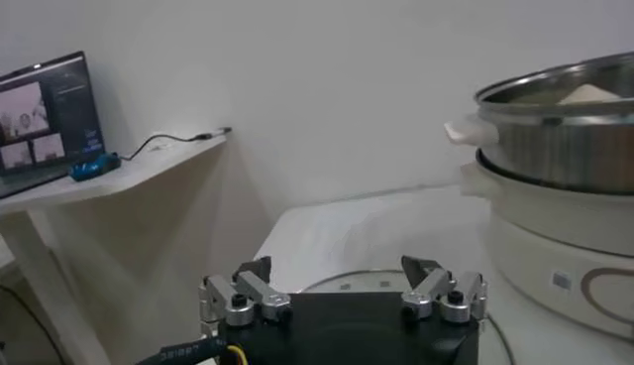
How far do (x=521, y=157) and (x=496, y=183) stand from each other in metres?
0.046

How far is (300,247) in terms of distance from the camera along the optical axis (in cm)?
58.6

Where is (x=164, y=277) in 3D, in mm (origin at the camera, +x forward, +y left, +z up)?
(929, 445, -262)

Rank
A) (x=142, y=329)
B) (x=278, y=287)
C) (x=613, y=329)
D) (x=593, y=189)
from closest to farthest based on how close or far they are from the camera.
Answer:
(x=593, y=189)
(x=613, y=329)
(x=278, y=287)
(x=142, y=329)

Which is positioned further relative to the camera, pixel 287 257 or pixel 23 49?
pixel 23 49

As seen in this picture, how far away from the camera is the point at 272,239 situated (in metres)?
0.643

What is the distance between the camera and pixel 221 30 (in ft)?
2.242

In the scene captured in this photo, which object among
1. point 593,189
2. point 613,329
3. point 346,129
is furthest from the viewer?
point 346,129

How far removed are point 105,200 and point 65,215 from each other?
0.514 ft

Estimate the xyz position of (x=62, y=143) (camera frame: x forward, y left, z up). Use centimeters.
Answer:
(77.9, 62.3, 10.2)

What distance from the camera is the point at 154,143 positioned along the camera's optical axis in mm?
767

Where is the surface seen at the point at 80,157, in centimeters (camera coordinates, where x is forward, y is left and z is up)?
(77.2, 57.3, 6.8)

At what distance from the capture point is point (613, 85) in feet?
1.360

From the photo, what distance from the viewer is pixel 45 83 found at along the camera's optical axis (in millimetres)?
770

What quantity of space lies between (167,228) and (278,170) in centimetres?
36.3

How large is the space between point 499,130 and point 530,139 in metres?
0.036

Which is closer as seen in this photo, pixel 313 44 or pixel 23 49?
pixel 313 44

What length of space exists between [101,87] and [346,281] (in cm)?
75.1

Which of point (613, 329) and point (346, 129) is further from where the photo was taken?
point (346, 129)

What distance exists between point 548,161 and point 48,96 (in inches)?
39.46

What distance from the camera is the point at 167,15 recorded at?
27.32 inches

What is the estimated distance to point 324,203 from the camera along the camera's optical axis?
0.766 metres

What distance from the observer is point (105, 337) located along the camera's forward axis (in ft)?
3.505
